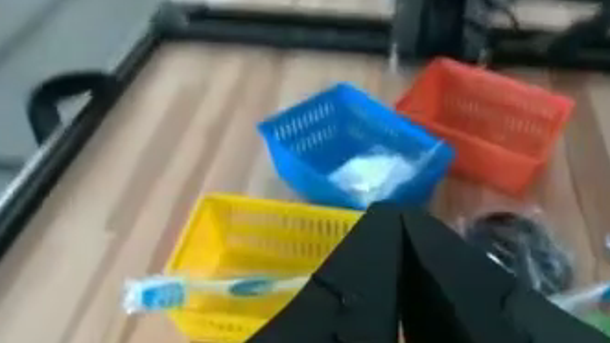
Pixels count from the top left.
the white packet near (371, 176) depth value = 521 mm
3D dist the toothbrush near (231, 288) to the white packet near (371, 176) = 160 mm
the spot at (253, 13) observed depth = 838 mm
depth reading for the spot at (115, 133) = 665 mm
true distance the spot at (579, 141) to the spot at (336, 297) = 629 mm
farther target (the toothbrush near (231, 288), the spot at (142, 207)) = The spot at (142, 207)
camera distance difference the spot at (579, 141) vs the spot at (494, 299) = 556 mm
